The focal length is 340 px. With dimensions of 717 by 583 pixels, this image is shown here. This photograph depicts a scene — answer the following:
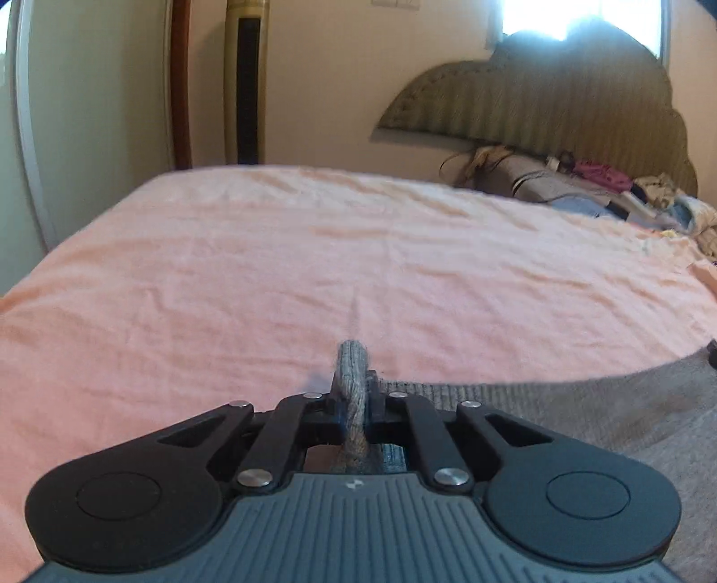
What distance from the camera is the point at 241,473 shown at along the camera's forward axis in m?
0.060

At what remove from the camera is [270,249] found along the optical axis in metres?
0.297

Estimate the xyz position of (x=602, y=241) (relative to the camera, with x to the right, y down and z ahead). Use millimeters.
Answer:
(404, -93, 429)

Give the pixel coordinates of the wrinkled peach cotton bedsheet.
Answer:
(313, 268)

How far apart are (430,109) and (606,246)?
86.8 centimetres

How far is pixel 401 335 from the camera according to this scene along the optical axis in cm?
22.6

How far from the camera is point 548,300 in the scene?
27.8 cm

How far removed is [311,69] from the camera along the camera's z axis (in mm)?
953

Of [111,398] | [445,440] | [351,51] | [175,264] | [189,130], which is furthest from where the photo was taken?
[189,130]

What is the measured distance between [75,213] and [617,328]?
98.9 centimetres

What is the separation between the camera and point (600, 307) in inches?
10.86

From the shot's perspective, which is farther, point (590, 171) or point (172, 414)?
point (590, 171)

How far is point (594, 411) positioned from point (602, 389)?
34 millimetres

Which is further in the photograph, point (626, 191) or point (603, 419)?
point (626, 191)

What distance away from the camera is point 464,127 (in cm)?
107.5

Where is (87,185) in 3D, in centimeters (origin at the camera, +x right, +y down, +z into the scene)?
(-65.9, -28.1, 60.2)

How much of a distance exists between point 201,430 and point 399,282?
21.7cm

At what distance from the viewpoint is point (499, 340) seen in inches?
9.07

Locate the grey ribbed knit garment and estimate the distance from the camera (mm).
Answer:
(559, 412), 169 mm
